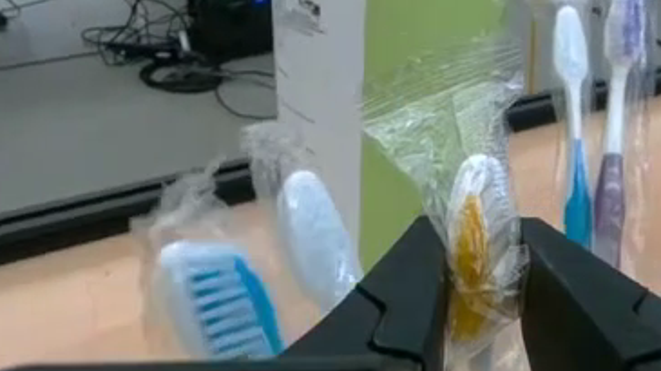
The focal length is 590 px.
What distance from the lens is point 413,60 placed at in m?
0.229

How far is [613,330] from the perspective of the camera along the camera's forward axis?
0.063 meters

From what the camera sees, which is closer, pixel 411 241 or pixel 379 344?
pixel 379 344

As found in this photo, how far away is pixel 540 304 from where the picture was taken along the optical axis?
0.278 feet

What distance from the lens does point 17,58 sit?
251.6 centimetres

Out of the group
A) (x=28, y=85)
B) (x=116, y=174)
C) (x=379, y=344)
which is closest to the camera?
(x=379, y=344)

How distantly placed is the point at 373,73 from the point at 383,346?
0.592ft

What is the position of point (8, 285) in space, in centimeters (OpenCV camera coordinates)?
(-15.9, 4.9, 32.7)

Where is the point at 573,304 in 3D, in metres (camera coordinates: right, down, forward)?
(0.030, 0.015, 0.071)

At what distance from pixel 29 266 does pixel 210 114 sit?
186.5 centimetres

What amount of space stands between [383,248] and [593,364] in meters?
0.226

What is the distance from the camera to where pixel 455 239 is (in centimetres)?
9.7

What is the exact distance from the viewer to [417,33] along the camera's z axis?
22.1 cm

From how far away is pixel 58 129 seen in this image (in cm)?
209.4

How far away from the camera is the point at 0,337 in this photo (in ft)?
0.989

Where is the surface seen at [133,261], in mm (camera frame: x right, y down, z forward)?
(-103, 40, 339)

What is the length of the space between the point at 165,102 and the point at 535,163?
1995 mm

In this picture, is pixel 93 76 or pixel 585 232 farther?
pixel 93 76

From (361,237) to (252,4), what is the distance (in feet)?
7.645

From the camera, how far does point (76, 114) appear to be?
216.8 cm

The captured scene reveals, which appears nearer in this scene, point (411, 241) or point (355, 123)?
point (411, 241)

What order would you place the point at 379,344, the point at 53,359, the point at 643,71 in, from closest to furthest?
the point at 379,344, the point at 643,71, the point at 53,359

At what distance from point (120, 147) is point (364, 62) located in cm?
189.2
